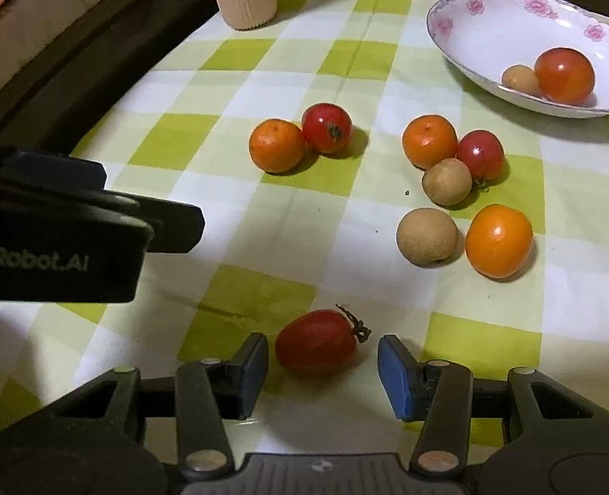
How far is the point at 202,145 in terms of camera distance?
0.847ft

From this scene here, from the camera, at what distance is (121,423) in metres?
0.064

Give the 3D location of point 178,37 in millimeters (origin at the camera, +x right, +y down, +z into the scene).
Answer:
(-136, -222, 363)

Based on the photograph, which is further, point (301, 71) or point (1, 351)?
point (301, 71)

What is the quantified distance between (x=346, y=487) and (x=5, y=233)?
0.083 metres

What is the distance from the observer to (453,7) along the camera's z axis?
266 mm

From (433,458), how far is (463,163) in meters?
0.174

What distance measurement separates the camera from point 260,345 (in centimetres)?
12.6

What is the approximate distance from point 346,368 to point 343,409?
0.060ft

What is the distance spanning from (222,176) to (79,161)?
99mm

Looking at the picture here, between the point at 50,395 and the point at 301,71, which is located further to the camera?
the point at 301,71

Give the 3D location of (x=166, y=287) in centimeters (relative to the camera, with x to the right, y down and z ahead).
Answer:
(-7.4, 2.1, 20.2)

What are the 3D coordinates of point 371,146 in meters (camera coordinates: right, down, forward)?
(0.041, -0.062, 0.233)

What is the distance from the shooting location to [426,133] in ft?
0.662

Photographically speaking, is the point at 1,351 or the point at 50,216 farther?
the point at 1,351

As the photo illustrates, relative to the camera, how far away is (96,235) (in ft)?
0.287

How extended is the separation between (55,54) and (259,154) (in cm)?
22.7

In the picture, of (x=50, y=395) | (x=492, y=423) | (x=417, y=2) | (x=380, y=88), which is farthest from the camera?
(x=417, y=2)

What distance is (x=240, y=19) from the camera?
32.7 centimetres

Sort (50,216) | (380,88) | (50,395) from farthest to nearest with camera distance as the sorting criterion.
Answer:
(380,88) → (50,395) → (50,216)

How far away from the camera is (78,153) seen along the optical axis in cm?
28.0

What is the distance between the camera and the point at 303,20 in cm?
33.4

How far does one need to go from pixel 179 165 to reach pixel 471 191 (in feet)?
0.601
